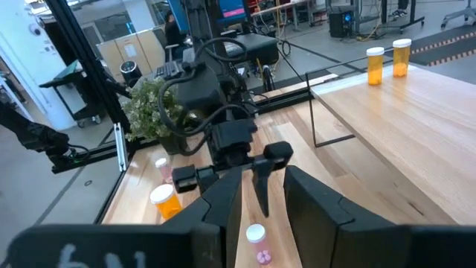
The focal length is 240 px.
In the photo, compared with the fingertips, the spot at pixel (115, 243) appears lower.
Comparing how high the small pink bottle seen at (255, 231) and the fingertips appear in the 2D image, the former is lower.
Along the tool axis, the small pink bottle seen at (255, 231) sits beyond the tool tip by 16.6 cm.
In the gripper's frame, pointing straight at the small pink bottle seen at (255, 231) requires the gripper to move down.
